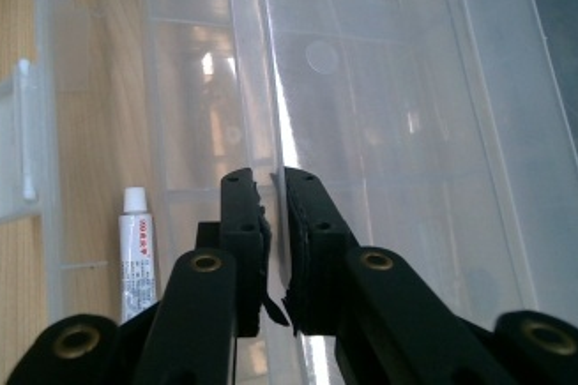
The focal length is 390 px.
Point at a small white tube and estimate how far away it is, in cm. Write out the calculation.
Pixel: (136, 255)
Edges: (121, 254), (153, 253)
Size in pixels = √((153 − 121)² + (254 − 253)²) = 32 px
Real size ≈ 1.9 cm
Distance = focal length × real size / size in pixels = 390 × 1.9 / 32 = 23.2 cm
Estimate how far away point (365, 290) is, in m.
0.063
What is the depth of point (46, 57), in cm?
17.3
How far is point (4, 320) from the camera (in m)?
0.224
